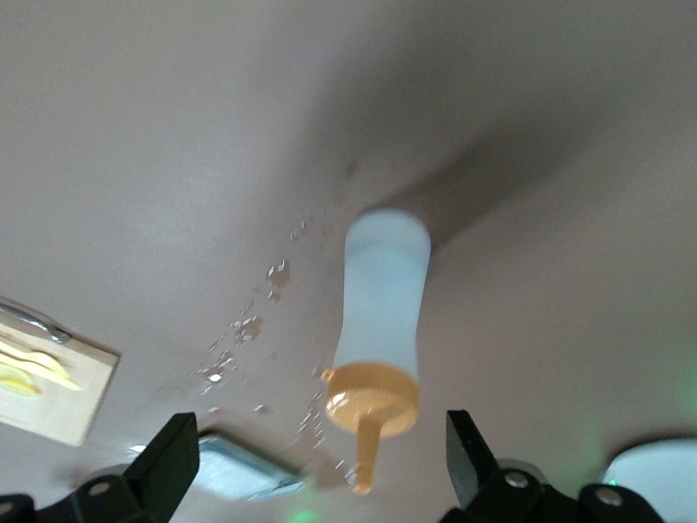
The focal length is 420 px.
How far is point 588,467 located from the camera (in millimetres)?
592

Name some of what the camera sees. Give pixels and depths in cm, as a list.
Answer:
- bottle [382,316]: 26.2 cm

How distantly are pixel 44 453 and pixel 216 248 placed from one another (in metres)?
0.771

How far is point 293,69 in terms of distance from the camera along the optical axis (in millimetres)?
270

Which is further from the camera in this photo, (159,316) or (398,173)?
(159,316)

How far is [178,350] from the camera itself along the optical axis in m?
0.514

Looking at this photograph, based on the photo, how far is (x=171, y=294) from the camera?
0.441 meters

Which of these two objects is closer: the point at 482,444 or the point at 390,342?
the point at 482,444

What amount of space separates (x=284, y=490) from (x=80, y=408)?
353 millimetres

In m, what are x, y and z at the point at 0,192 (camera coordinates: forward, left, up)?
(0.374, 0.314, 0.063)

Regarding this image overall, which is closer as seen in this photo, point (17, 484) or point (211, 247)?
point (211, 247)

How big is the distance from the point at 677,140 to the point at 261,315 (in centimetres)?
37.8

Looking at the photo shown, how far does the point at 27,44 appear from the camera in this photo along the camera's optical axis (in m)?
0.281

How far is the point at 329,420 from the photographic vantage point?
0.586 meters

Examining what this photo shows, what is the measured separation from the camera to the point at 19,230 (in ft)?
1.324

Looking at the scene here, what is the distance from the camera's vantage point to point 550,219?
1.059 ft

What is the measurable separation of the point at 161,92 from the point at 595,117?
290mm

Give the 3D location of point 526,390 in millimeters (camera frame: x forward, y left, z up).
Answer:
(482, -202, -146)
